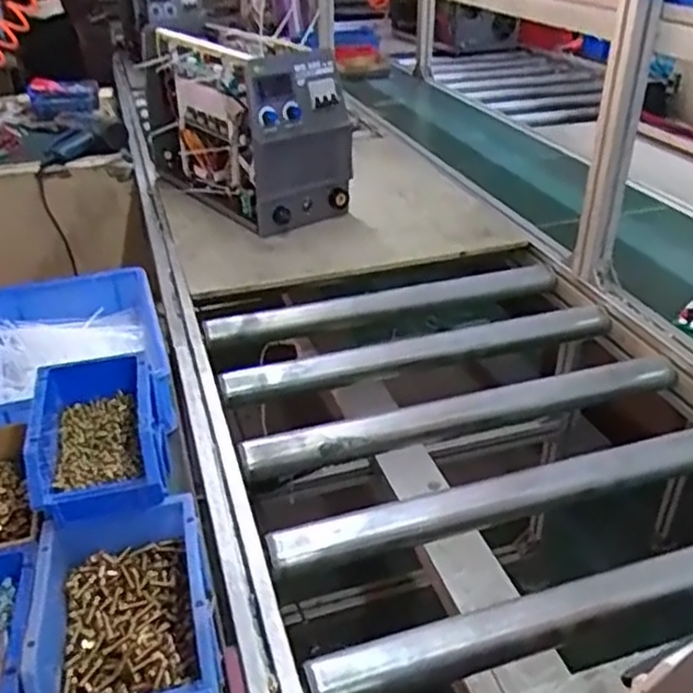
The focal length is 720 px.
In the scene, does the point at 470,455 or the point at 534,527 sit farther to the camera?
the point at 534,527

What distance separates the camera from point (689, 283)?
1.097m

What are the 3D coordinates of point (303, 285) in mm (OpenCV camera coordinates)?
(-70, -99, 1163)

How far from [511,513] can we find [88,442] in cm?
44.2

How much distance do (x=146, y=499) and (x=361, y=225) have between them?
2.885 feet

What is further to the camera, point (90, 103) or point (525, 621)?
point (90, 103)

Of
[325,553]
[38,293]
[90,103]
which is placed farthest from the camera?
[90,103]

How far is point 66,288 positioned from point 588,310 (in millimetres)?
745

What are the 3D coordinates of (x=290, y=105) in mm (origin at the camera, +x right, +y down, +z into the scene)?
(-94, -403, 1199)

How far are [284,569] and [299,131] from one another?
0.799m

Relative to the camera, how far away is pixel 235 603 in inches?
24.63

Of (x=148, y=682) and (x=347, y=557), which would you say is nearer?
(x=148, y=682)

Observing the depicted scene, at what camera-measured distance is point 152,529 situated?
60.4 cm

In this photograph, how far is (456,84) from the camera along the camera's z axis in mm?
2441

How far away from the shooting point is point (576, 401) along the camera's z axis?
0.933 meters

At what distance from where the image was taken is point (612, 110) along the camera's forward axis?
39.26 inches

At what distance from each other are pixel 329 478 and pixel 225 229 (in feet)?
1.545

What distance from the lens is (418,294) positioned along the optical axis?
1182mm

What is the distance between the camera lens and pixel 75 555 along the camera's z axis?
587mm

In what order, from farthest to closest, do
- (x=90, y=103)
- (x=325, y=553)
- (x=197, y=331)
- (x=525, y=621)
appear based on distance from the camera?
1. (x=90, y=103)
2. (x=197, y=331)
3. (x=325, y=553)
4. (x=525, y=621)

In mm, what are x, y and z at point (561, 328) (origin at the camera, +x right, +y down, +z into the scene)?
(323, -27, 1073)

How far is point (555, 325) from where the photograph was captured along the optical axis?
3.509 feet

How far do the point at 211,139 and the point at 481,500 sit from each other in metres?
0.991
